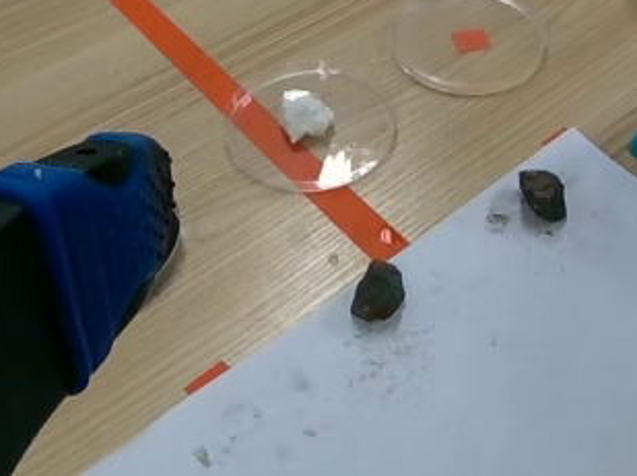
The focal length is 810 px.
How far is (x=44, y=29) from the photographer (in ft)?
1.647

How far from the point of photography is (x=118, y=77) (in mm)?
472

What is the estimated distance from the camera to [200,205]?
410mm

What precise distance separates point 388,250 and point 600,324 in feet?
0.335

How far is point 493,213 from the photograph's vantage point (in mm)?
395

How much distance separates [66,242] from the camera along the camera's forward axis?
99 mm

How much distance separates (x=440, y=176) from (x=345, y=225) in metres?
0.058

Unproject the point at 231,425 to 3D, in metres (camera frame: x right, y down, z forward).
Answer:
(-0.034, 0.075, 0.339)

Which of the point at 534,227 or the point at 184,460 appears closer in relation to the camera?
the point at 184,460

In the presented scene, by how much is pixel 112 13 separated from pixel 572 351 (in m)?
0.345

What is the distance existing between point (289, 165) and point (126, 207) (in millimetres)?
310

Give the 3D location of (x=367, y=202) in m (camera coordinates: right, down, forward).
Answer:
(0.025, -0.018, 0.405)

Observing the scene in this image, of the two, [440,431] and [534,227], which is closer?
[440,431]

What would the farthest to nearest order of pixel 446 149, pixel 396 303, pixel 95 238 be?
1. pixel 446 149
2. pixel 396 303
3. pixel 95 238

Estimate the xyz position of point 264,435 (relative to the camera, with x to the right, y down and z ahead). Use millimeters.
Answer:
(-21, 79, 335)

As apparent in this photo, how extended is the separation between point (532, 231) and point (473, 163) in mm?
51

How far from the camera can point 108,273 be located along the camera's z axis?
0.359ft

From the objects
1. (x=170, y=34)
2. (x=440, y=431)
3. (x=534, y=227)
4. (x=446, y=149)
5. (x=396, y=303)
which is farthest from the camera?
(x=170, y=34)

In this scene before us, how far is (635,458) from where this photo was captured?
31.9cm

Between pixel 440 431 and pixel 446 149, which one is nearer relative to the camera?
pixel 440 431

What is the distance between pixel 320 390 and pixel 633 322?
141mm

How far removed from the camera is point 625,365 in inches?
13.48

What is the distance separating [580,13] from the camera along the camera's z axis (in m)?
0.487
